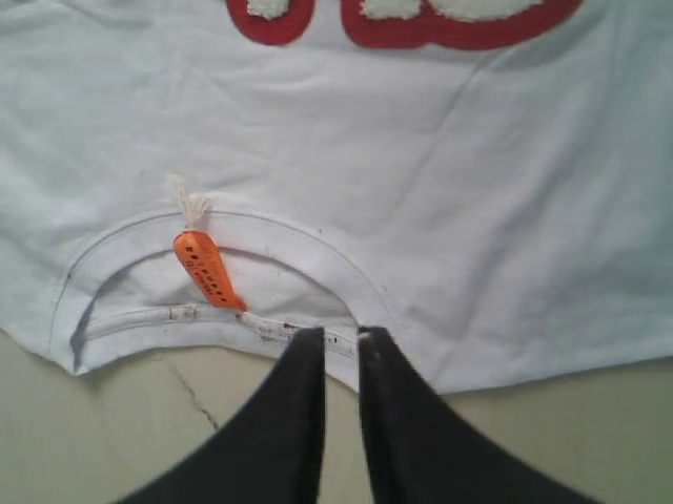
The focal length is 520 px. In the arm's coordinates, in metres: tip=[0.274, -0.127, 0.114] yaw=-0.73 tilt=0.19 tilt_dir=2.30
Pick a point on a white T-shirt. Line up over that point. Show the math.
White T-shirt: pixel (421, 189)
Going straight down, the gripper lands at: (390, 210)
Gap right in the image ≈ 0.013 m
Gap up in the image ≈ 0.011 m
Image right, in the arm's axes = (cos(yaw), sin(yaw)) = (cos(-0.73), sin(-0.73)) = (0.745, -0.667)
Image up, in the arm's axes = (-sin(yaw), cos(yaw)) = (0.667, 0.745)
Move = gap right · image right + gap up · image up = 0.013 · (0.745, -0.667) + 0.011 · (0.667, 0.745) = (0.017, 0.000) m
Target = tip + move = (0.274, -0.127) + (0.017, 0.000) = (0.291, -0.127) m
Distance to move = √(0.017² + 0.000²) = 0.017 m
Lined up already (within 0.02 m)? 0.017 < 0.02, so yes
